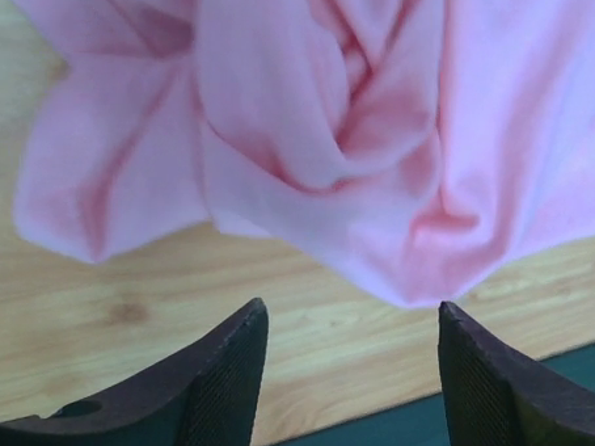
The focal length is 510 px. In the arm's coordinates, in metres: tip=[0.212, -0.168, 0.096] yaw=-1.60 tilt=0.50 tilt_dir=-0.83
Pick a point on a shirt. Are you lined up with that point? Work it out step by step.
Shirt: pixel (451, 122)
Going straight down, the gripper lands at: (299, 229)
Gap right in the image ≈ 0.062 m
Gap up in the image ≈ 0.034 m
Image right, in the arm's axes = (cos(yaw), sin(yaw)) = (cos(-1.60), sin(-1.60)) = (-0.029, -1.000)
Image up, in the arm's axes = (-sin(yaw), cos(yaw)) = (1.000, -0.029)
Move = gap right × image right + gap up × image up = 0.062 × (-0.029, -1.000) + 0.034 × (1.000, -0.029) = (0.032, -0.063) m
Target = tip + move = (0.212, -0.168) + (0.032, -0.063) = (0.244, -0.231) m
Distance to move = √(0.032² + (-0.063)²) = 0.071 m
Lined up (within 0.02 m)? 0.071 ≥ 0.02, so no
